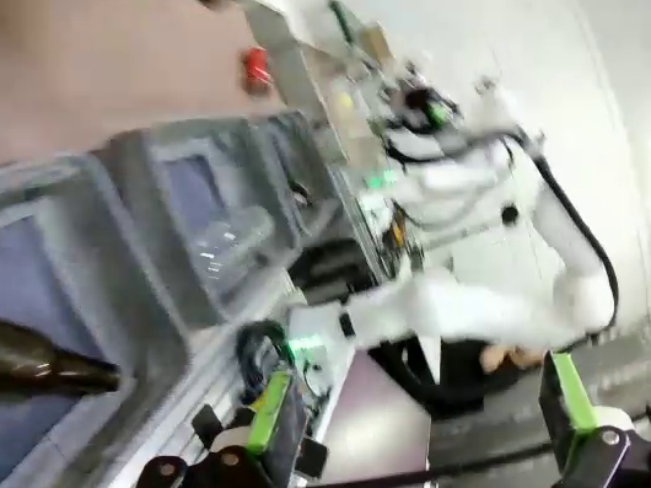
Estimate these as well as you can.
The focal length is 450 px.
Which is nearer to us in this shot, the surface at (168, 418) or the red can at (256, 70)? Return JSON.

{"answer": "surface at (168, 418)"}

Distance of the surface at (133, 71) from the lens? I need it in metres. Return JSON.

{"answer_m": 0.567}

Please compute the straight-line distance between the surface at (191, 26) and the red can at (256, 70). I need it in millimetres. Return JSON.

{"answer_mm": 187}

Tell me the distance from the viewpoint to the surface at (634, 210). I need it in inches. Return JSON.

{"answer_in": 122.4}

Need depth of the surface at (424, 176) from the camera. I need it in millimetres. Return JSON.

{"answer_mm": 2047}

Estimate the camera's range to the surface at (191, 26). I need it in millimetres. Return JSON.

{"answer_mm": 759}

